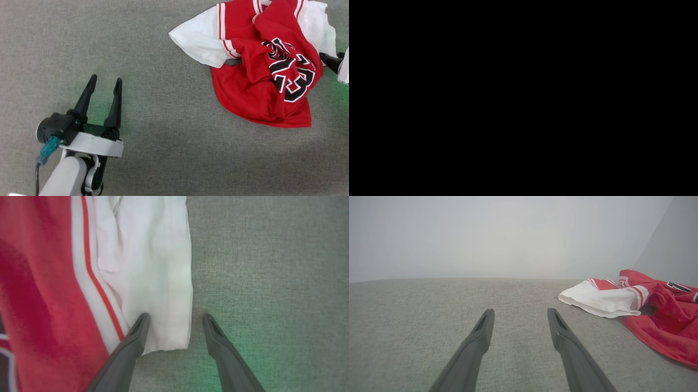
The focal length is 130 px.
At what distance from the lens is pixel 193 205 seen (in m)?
0.10

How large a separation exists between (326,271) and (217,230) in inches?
3.01

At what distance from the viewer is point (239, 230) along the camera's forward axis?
0.316 ft

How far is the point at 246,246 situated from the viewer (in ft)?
0.31

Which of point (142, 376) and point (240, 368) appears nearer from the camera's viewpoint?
point (240, 368)

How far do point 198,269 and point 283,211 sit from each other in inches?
2.78

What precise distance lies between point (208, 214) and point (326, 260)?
85 mm

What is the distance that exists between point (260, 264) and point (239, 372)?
73mm

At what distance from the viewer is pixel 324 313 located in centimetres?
8.2

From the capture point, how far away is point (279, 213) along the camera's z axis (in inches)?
3.57

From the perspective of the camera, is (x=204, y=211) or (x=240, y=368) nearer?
(x=240, y=368)

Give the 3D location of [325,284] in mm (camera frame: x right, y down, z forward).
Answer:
(97, -12, 82)

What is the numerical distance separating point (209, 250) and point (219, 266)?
1.5cm

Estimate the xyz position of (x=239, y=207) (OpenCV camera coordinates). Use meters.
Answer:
(0.047, -0.071, 0.097)

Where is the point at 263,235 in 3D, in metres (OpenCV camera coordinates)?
(0.062, -0.048, 0.092)

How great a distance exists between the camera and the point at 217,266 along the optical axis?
0.319 feet

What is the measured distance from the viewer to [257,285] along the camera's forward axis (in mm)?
92

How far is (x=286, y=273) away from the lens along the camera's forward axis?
0.09m

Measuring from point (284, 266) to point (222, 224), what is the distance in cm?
5.2

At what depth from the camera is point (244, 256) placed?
9.5cm

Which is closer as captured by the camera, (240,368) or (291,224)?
(240,368)
